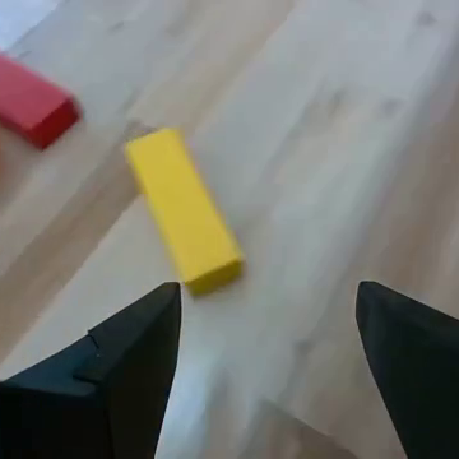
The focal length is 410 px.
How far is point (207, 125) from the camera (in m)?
0.21
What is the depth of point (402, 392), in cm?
8.1
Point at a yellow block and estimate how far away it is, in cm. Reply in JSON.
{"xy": [198, 237], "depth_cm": 16.3}
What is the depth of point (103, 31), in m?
0.25
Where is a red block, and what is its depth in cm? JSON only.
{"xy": [31, 106], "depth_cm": 20.3}
